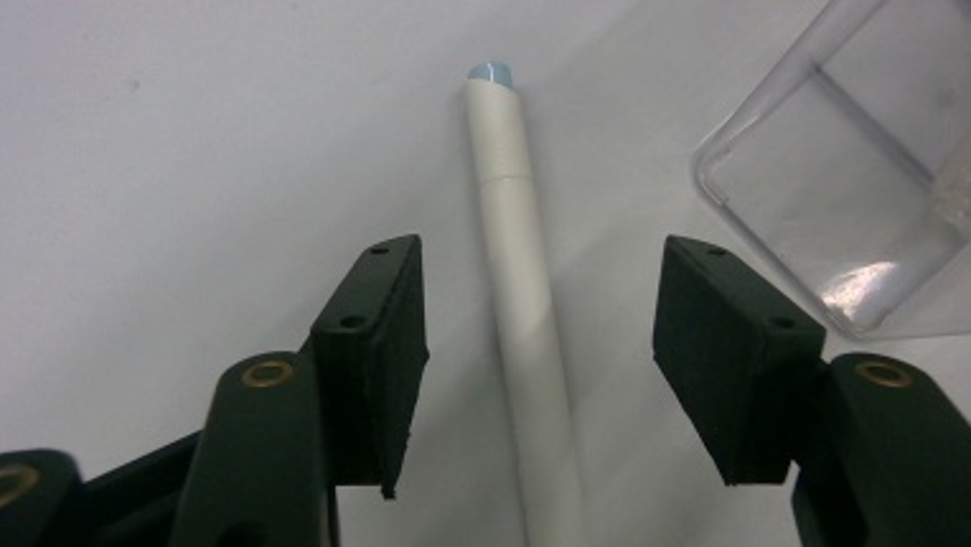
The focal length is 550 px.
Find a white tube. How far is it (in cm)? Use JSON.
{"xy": [557, 540], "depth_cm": 11.3}
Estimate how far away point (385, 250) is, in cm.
10.0
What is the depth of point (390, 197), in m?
0.133
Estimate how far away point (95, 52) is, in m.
0.139
